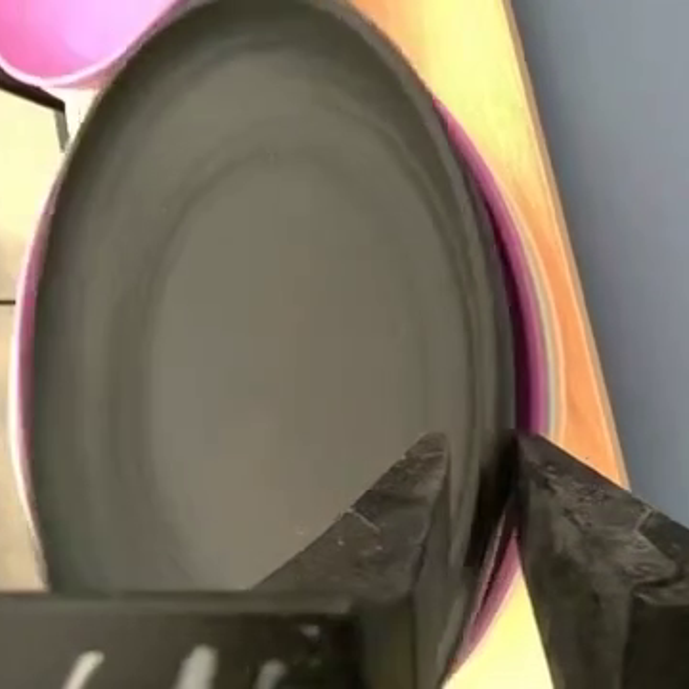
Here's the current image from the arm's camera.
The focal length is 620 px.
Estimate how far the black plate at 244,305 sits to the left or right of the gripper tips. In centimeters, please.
6.7 cm left
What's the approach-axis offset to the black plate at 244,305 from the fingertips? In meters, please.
about 0.079 m
